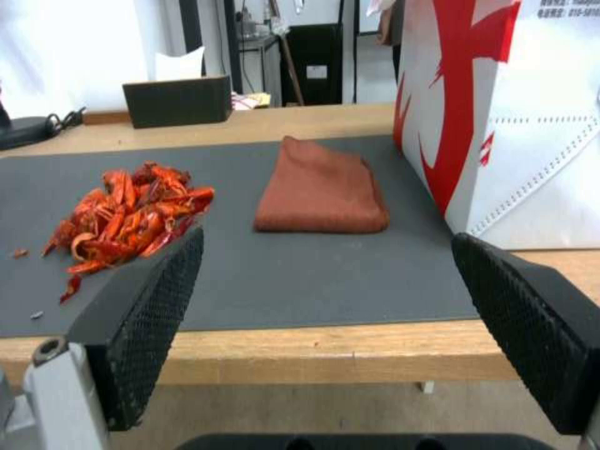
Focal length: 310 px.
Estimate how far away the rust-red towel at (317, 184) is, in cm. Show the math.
Actual size ≈ 13.8 cm
Edges: (269, 183), (378, 186)
Apparent size = sqrt((378 - 269)^2 + (186 - 183)^2) = 109 px
Distance = focal length * actual size / apparent size = 310 * 13.8 / 109 = 39.2 cm
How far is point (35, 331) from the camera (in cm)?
24.7
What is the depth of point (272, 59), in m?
2.318
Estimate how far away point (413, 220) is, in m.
0.349
